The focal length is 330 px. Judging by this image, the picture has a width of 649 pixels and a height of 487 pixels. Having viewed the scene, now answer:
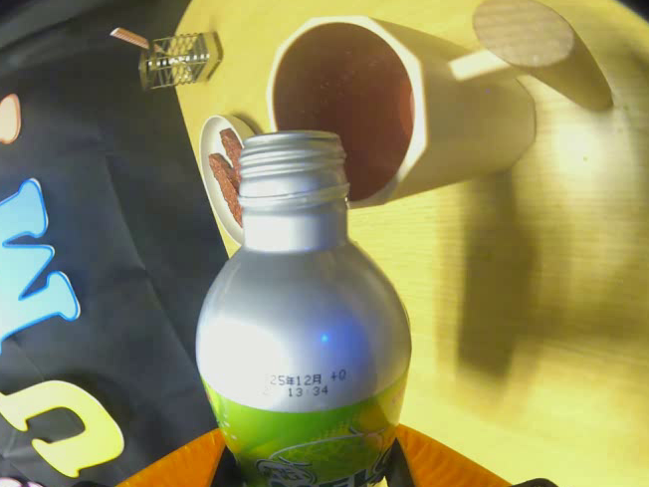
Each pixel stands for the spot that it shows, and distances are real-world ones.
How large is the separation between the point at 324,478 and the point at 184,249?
2.134 ft

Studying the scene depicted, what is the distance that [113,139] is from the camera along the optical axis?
0.587 m

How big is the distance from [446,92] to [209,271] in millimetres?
657

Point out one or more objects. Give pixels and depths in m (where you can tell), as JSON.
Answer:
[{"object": "silver bottle", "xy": [304, 326], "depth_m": 0.073}, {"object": "white cup", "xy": [398, 107], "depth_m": 0.177}, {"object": "wooden table", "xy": [623, 326]}, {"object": "round brown coaster", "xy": [521, 31]}, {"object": "small white dish", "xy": [211, 158], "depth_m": 0.491}, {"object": "clear plastic box", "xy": [181, 59]}]

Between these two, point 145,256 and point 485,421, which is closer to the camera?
point 485,421

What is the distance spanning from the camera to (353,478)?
84mm

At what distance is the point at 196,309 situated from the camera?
0.651 m

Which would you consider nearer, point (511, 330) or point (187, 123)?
point (511, 330)

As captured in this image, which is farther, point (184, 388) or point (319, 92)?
point (184, 388)

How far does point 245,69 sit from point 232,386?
418mm

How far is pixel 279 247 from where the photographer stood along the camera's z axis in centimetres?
8.2

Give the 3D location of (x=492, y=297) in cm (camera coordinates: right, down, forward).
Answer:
(12.3, 4.0, 21.4)

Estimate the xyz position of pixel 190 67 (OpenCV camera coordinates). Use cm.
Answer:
(-20.2, -33.4, 41.5)

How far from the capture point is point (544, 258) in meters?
0.174

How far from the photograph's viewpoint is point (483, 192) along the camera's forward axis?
0.647ft

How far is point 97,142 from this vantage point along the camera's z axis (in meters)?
0.567

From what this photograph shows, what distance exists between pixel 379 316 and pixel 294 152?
0.170 ft

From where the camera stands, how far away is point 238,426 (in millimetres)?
78
